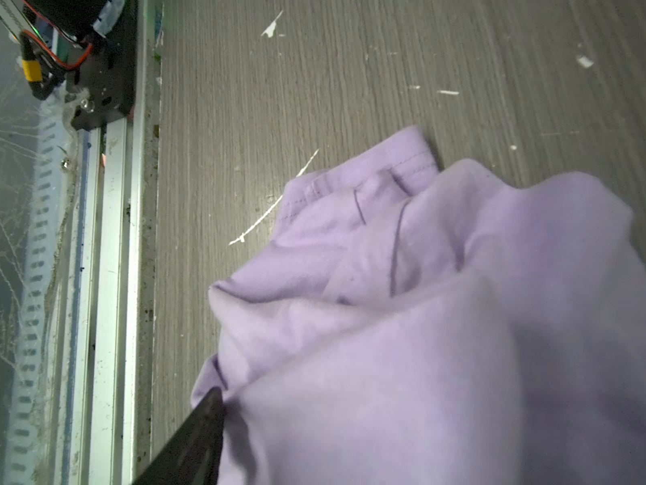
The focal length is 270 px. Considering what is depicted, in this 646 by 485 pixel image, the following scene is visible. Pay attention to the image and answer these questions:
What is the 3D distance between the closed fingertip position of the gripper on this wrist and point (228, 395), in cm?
3.2

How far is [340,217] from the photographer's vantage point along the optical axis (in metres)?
0.14

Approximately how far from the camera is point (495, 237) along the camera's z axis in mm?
125

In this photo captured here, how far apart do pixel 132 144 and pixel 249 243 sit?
136 millimetres

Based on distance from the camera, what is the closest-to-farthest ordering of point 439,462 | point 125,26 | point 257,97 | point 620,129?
point 439,462, point 620,129, point 257,97, point 125,26

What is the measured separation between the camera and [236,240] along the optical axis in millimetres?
172

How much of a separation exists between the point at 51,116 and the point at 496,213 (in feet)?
1.20

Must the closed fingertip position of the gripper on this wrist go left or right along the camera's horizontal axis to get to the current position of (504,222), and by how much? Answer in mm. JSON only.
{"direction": "right", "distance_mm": 88}

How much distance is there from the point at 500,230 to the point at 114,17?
321mm

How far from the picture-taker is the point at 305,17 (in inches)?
7.25

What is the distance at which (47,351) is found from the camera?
197mm

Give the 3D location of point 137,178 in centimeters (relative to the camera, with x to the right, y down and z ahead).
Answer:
(-14.6, -4.7, 20.3)

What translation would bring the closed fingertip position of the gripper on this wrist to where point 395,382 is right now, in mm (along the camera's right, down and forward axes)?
(33, -4, 5)

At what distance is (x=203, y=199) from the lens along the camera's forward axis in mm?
184

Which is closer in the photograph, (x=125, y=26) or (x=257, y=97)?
(x=257, y=97)

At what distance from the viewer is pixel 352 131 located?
162mm

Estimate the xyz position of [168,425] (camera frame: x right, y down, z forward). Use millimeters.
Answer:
(-99, 109, 166)

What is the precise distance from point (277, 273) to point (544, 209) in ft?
0.41

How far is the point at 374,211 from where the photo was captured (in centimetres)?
13.8

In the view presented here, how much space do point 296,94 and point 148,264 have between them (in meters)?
0.15

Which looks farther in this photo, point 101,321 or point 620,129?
point 101,321

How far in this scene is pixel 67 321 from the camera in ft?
0.65

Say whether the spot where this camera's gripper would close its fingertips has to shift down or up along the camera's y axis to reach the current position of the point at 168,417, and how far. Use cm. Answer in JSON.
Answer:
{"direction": "down", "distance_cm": 5.4}

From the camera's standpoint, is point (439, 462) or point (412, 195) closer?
point (439, 462)

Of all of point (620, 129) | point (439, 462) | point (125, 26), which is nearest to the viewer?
point (439, 462)

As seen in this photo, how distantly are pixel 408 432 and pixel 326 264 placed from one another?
80 mm

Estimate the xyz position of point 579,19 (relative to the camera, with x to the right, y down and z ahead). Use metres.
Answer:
(0.123, -0.100, 0.141)
